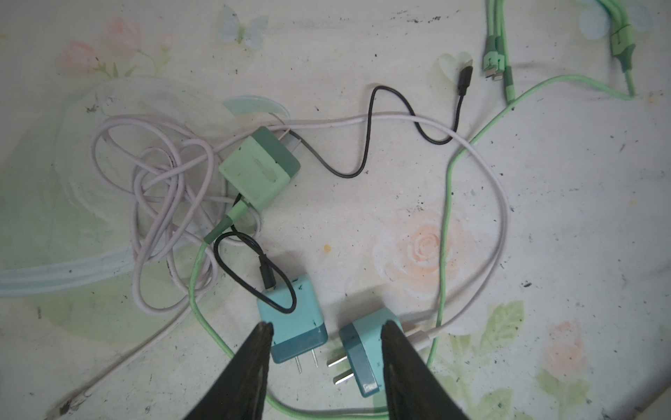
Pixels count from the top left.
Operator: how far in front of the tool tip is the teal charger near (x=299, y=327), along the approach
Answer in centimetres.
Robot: 4.9 cm along the approach axis.
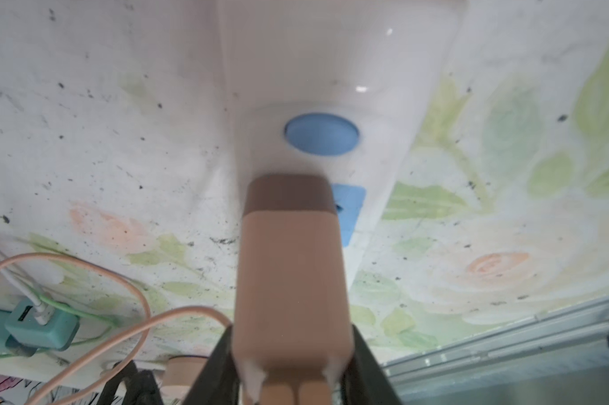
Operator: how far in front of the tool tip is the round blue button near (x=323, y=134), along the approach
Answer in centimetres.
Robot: 1.8 cm along the approach axis.
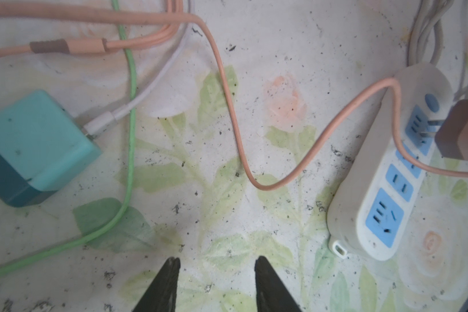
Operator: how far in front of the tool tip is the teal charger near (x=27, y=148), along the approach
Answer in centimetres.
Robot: 2.6 cm along the approach axis.
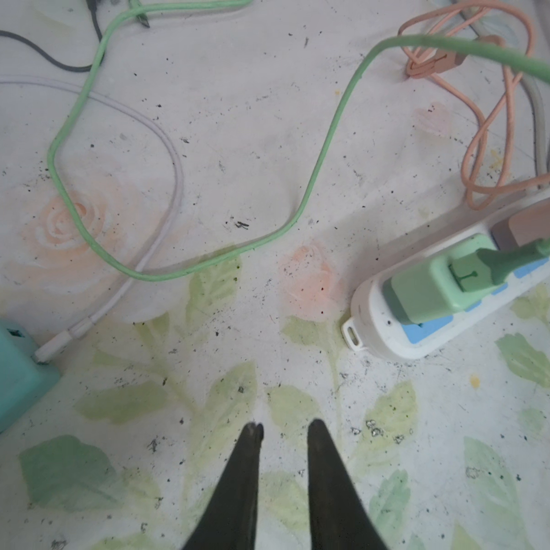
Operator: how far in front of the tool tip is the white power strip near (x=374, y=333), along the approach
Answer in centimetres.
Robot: 8.0 cm along the approach axis.
